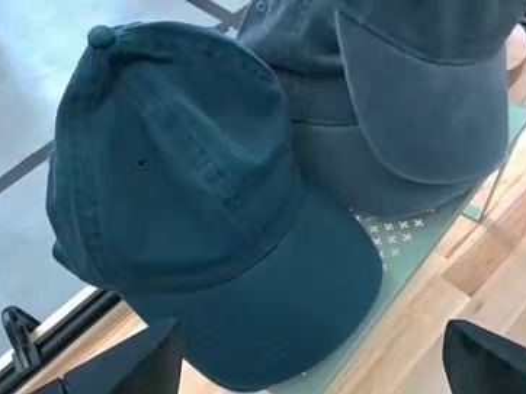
Q1. In this photo, which way must the top button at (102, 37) travel vertically to reach the grey hat at (400, 173): up or down?
A) down B) up
A1. A

Q2. Horizontally in the image, is the top button on the left or the right of the denim hat at (196, 227)?
A) left B) right
A2. A

Q3. can you tell me if the denim hat at (196, 227) is down or up from the top button in the picture?
A) down B) up
A3. A

Q4. Relative to the grey hat at (400, 173), is the denim hat at (196, 227) on the left or the right in the image?
A) left B) right
A4. A

Q5. With the gripper camera view in mind, would the denim hat at (196, 227) be narrower than 400 millimetres?
A) Yes B) No
A5. A

